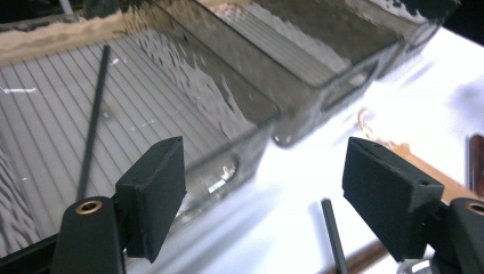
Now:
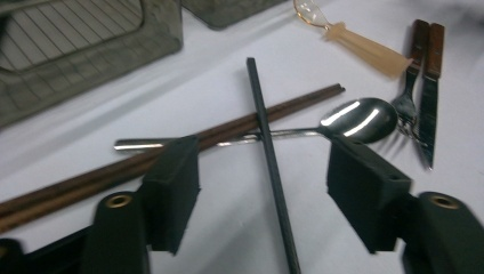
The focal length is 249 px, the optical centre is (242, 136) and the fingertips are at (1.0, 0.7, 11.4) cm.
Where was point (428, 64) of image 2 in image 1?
out of view
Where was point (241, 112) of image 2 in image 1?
[319, 260]
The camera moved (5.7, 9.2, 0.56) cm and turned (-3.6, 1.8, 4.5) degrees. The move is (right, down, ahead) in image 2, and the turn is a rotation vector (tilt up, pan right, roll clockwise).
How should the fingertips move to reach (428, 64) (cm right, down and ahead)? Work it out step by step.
Match in image 1: out of view, so can't triangulate
Estimated depth: about 23.1 cm
Right of the camera: about 17.5 cm
Down from the camera: about -6.8 cm
From the fingertips = (right, down, depth) - fingertips = (17.5, -6.8, 23.1) - (1.0, 0.7, 11.4) = (16.5, -7.5, 11.7) cm
Between the fingers? no
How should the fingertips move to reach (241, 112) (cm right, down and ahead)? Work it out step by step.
Match in image 1: (319, 260)
Lens distortion: small
Corrected for the turn = (319, 260) rotated by (3.6, -1.8, -4.5) degrees = (317, 234)
Shift in y = 234 - 112 = 122 px
Pixels from centre = 234 - 136 = 98 px
Depth = (focal length * move down - pixels from centre * move ahead) / shift = (249 * 9.2 - 98 * 0.56) / 122 = (2290.8 - 54.88) / 122 = 2235.92 / 122 = 18.3 cm
Right of the camera = (x - centre x) * depth / focal length = (241 - 242) * 18.3 / 249 = -0.1 cm
Down from the camera = (y - centre y) * depth / focal length = (112 - 136) * 18.3 / 249 = -1.8 cm
From the fingertips = (right, down, depth) - fingertips = (-0.1, -1.8, 18.3) - (1.0, 0.7, 11.4) = (-1.1, -2.5, 6.9) cm
Between the fingers? no
